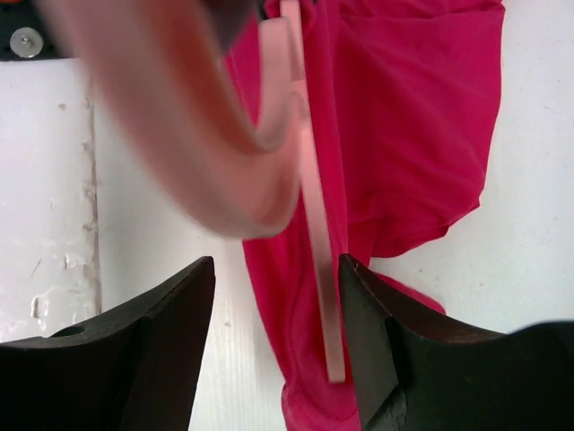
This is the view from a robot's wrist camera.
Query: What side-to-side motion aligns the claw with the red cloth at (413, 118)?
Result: 121 millimetres right
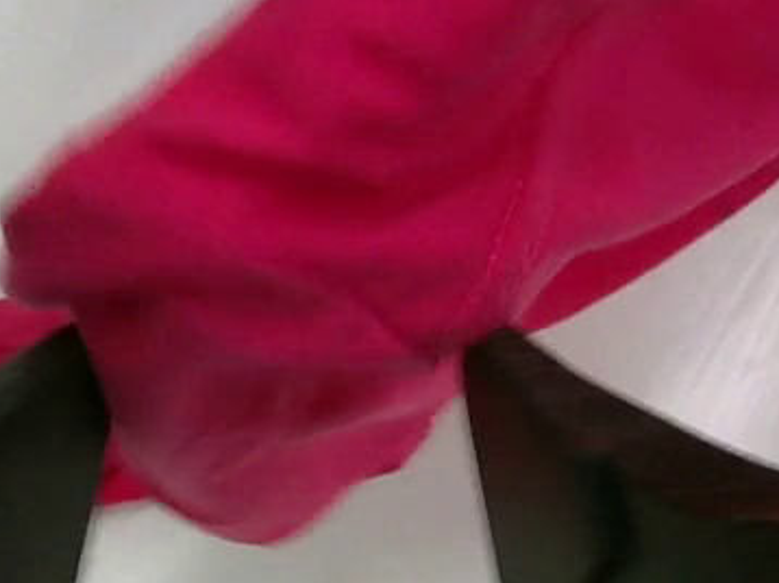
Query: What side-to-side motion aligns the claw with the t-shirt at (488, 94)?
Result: 31 millimetres right
